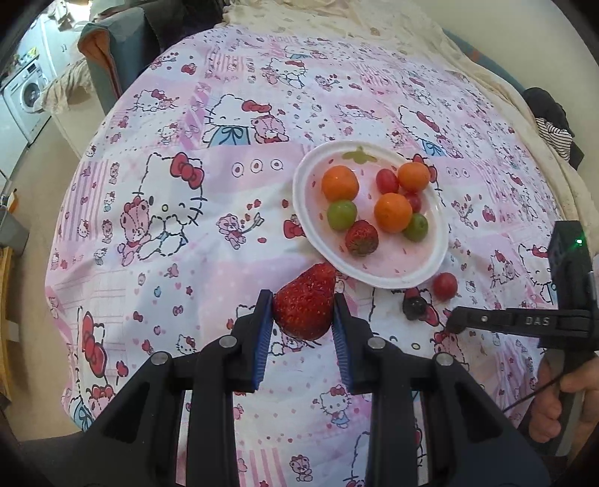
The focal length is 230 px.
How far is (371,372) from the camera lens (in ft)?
0.220

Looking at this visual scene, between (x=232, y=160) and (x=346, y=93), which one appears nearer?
(x=232, y=160)

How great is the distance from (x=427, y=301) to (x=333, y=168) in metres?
0.183

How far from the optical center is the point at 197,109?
0.853ft

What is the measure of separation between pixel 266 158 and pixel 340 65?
37.5 cm

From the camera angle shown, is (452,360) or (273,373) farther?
(273,373)

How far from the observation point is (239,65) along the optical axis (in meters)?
0.341

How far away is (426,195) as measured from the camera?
0.275 m

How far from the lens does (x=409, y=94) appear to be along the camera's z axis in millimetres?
406

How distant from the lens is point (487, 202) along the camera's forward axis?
295 millimetres

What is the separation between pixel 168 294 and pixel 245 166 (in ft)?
0.524

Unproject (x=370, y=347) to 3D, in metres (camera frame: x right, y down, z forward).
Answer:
(0.025, 0.039, 0.075)

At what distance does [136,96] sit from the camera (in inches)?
8.79

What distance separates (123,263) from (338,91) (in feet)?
1.424

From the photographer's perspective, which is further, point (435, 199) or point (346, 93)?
point (346, 93)

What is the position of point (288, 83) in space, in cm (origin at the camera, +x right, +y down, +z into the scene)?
(-2.2, -28.3, 34.7)

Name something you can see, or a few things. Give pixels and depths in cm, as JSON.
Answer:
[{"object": "strawberry", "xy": [305, 305], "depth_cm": 10.2}]

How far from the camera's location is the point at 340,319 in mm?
96
